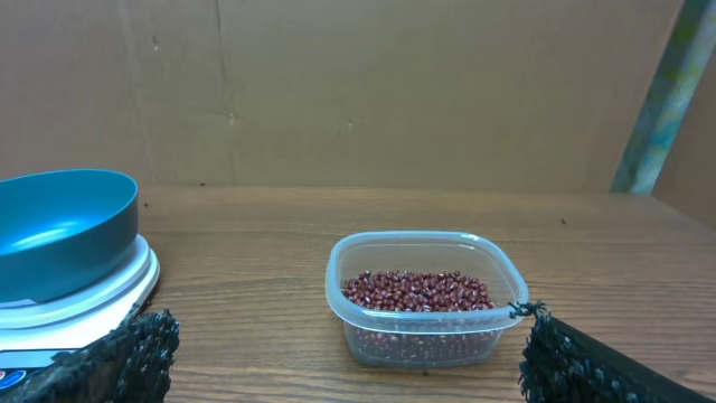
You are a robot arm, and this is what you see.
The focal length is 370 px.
<question>Figure out the distance from the fingertips to the blue bowl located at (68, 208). (Unit: m)</question>
<answer>approximately 0.435 metres</answer>
<question>Check: the scale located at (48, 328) lies to the left of the end effector? Return a boolean.</question>
<answer>true</answer>
<question>Please report the distance between the lens and the scale. (Unit: m)</question>
<answer>approximately 0.298 metres</answer>
